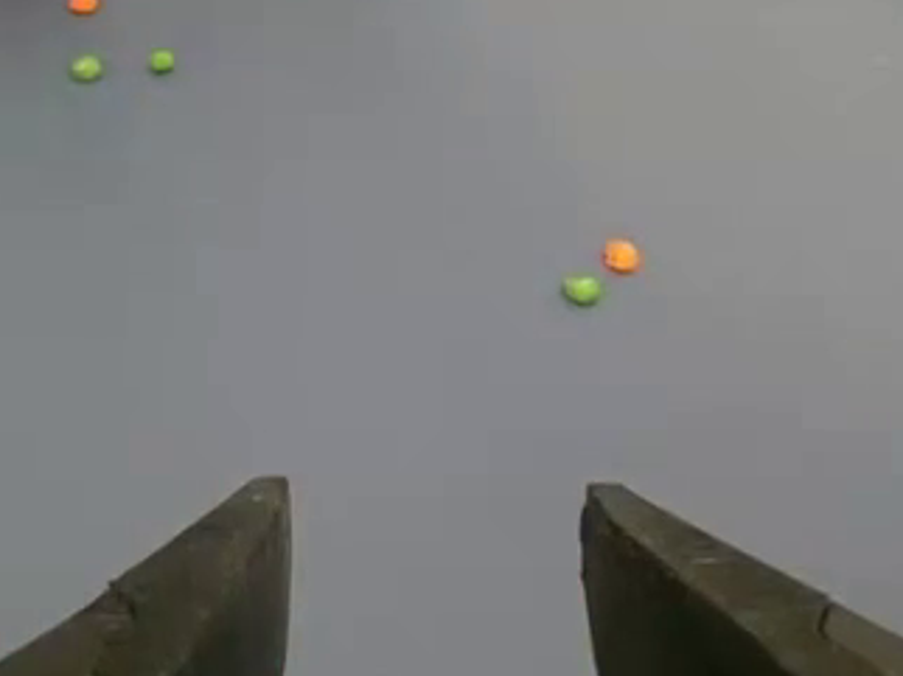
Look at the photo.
Relative to my fingers, the orange candy near x=618, y=251 is on my right.
The forward distance from the fingertips along the gripper's axis to the orange candy near x=618, y=251 is 306 millimetres.
